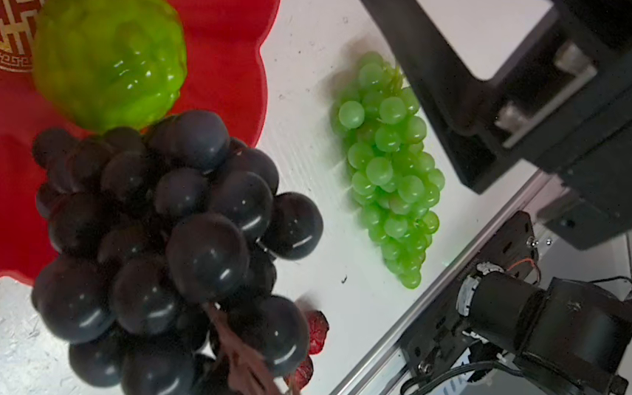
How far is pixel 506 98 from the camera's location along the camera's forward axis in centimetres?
11.7

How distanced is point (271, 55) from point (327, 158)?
0.287 feet

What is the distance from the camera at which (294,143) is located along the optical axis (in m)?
0.357

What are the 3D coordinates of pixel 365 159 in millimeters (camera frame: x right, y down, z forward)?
(34, -27, 353)

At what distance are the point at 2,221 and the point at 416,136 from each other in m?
0.251

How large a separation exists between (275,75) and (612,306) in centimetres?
30.1

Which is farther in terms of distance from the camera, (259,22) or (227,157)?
(259,22)

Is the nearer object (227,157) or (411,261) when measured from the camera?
(227,157)

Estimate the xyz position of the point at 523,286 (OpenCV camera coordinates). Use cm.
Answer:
(18.7, 7.4, 46.7)

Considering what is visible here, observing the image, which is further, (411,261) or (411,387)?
(411,387)

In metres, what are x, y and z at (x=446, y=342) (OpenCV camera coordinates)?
(0.123, 0.126, 0.489)

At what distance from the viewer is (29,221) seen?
0.238 m

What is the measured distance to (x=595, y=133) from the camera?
0.334 ft

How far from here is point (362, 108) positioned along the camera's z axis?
1.139 ft

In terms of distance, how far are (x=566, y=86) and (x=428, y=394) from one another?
0.453 meters

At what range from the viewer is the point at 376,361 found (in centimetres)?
45.9

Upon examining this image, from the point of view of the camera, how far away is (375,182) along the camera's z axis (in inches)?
13.66

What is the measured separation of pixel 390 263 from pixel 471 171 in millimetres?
308

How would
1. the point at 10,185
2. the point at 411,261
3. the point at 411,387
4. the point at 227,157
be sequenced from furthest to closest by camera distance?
the point at 411,387, the point at 411,261, the point at 10,185, the point at 227,157

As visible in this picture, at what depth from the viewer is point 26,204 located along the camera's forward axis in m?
0.242

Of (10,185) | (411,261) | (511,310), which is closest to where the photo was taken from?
(10,185)

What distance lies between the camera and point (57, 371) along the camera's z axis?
29.1 centimetres

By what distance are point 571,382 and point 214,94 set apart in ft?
1.102
